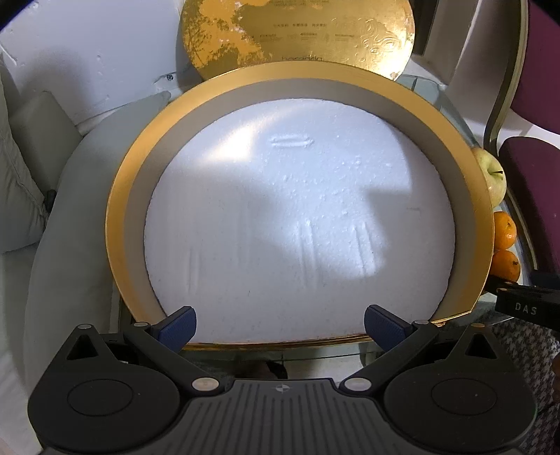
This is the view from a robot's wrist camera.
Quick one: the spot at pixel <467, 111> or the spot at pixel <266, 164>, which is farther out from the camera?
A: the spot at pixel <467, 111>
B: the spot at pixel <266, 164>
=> A: the spot at pixel <467, 111>
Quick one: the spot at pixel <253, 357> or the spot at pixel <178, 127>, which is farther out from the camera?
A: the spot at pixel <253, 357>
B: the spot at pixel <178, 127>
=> B: the spot at pixel <178, 127>
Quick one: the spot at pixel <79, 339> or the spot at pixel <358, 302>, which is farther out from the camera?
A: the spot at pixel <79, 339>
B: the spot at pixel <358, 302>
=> B: the spot at pixel <358, 302>
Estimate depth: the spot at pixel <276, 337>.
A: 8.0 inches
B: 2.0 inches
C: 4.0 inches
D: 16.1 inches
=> A: 8.0 inches
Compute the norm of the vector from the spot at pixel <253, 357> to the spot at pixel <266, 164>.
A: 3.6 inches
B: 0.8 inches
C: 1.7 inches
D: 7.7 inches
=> D: 7.7 inches
